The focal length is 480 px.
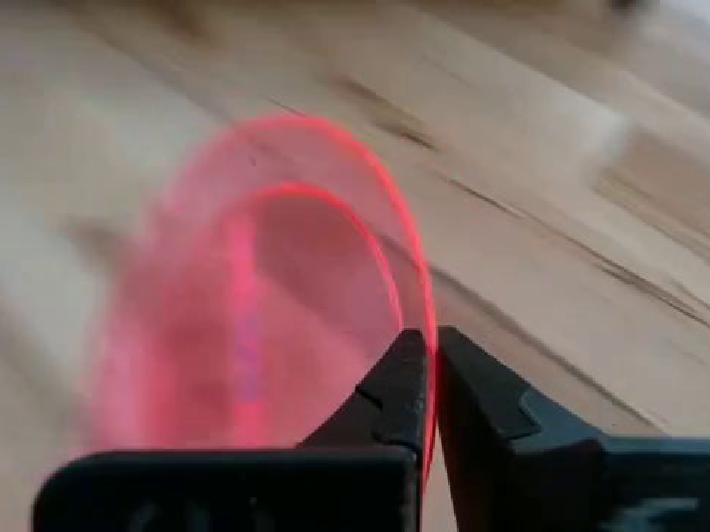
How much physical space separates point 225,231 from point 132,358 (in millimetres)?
61

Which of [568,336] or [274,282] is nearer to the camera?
[568,336]

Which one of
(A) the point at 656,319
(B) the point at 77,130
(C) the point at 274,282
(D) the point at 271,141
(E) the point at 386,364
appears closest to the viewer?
(E) the point at 386,364

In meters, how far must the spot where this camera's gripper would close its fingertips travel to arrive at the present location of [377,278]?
0.066

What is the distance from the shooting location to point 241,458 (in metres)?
0.036

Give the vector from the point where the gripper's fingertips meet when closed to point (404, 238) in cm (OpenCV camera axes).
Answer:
(0.1, -2.9, 6.9)

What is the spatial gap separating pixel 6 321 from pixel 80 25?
154 millimetres

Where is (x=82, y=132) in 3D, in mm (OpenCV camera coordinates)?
(-128, -63, 234)

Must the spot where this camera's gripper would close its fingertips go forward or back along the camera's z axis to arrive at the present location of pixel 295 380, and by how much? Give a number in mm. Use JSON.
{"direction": "forward", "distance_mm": 60}

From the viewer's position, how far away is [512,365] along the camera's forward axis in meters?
0.158

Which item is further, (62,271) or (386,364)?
(62,271)

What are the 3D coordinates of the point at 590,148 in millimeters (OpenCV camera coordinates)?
(87, -43, 171)

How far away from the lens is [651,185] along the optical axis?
6.38 inches

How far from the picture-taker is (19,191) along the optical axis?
0.233 meters

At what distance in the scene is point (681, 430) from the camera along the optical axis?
0.460 ft

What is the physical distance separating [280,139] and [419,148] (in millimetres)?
58

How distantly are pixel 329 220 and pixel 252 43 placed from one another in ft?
0.333

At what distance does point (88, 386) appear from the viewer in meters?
0.195

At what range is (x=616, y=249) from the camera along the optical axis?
0.159m

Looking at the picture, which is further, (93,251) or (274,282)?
(93,251)

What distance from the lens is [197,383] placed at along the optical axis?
17.9 centimetres

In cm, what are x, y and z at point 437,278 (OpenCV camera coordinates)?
(3.0, 0.5, 17.2)

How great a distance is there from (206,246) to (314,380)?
0.235ft

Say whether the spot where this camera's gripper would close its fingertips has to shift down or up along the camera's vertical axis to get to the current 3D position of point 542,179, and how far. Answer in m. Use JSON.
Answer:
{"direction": "up", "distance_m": 0.051}

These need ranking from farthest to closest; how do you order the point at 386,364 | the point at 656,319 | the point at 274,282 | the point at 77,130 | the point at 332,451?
the point at 77,130 → the point at 274,282 → the point at 656,319 → the point at 386,364 → the point at 332,451

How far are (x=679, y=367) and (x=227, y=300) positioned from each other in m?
0.157

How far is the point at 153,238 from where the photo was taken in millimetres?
206
